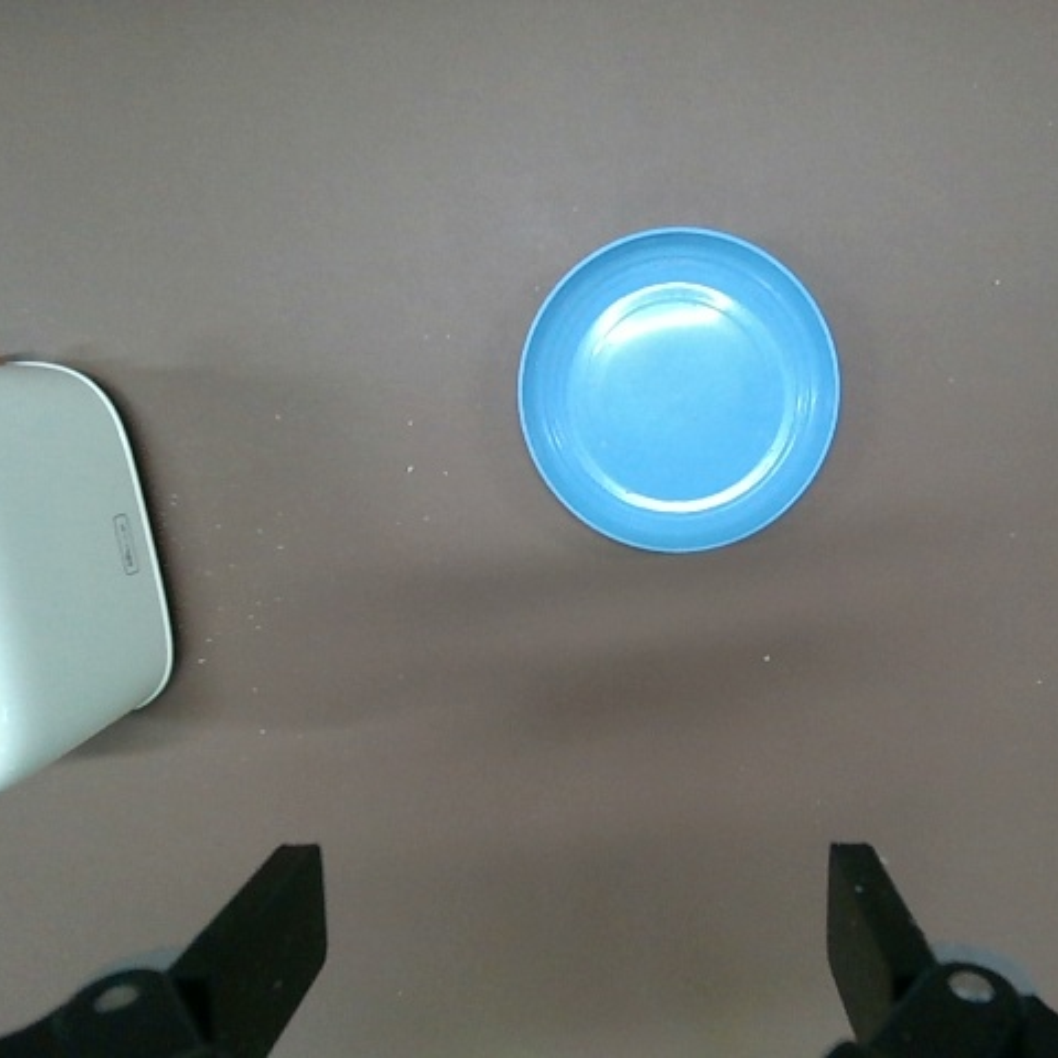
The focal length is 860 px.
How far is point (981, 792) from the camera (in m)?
0.605
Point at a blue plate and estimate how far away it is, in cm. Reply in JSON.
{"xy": [677, 375], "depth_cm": 53.8}
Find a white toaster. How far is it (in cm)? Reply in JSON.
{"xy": [45, 649], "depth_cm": 44.1}
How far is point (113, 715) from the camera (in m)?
0.512
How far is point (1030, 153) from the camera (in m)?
0.523
